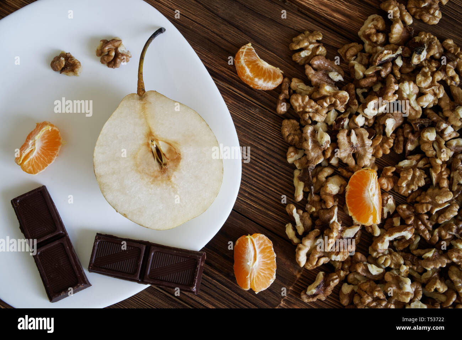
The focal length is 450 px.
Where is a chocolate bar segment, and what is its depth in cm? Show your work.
Position in the image: (147, 263)
Endpoints: (92, 252), (202, 273)
Span in pixels = sqrt((202 - 92)**2 + (273 - 252)**2) = 112 px
True span ~ 7.5 cm
Distance = focal length * true span / span in pixels = 450 * 7.5 / 112 = 30.1 cm
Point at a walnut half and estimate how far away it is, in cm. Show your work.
Position in the image: (112, 52)
Endpoints: (98, 46), (129, 59)
Span in pixels = sqrt((129 - 98)**2 + (59 - 46)**2) = 34 px
True span ~ 2.3 cm
Distance = focal length * true span / span in pixels = 450 * 2.3 / 34 = 30.4 cm
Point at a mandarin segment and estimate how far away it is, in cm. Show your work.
Position in the image: (254, 262)
Endpoints: (253, 234), (256, 292)
Span in pixels = sqrt((256 - 253)**2 + (292 - 234)**2) = 58 px
True span ~ 4.0 cm
Distance = focal length * true span / span in pixels = 450 * 4.0 / 58 = 31.0 cm
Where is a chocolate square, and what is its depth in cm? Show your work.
Position in the image: (60, 269)
Endpoints: (51, 242), (69, 295)
Span in pixels = sqrt((69 - 51)**2 + (295 - 242)**2) = 56 px
True span ~ 3.7 cm
Distance = focal length * true span / span in pixels = 450 * 3.7 / 56 = 29.7 cm
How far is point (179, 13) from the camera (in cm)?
33.0
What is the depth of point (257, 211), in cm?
33.0
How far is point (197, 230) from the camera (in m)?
0.306
